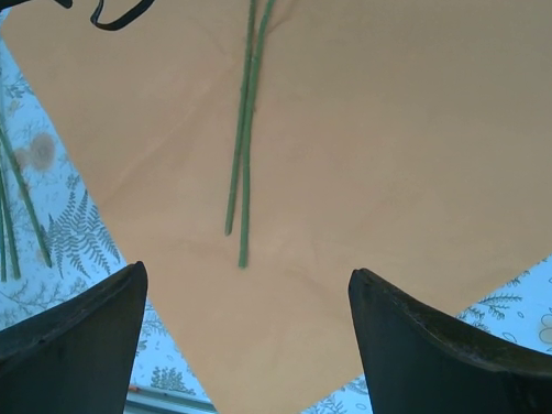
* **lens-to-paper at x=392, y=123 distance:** 0.340 meters.
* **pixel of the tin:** Not in the image.
